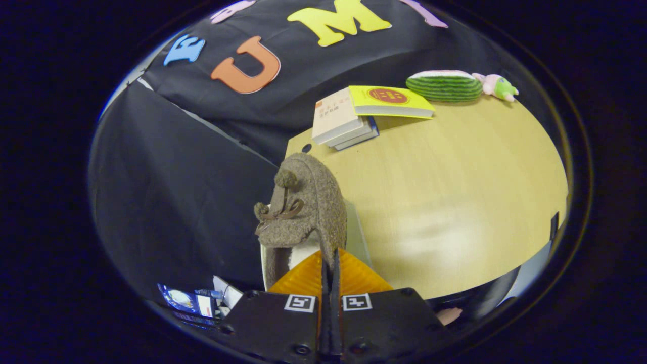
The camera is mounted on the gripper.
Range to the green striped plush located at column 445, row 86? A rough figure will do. Around 32cm
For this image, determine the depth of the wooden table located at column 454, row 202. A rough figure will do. Around 30cm
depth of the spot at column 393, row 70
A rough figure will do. Around 48cm
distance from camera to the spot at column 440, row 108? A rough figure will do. Around 41cm
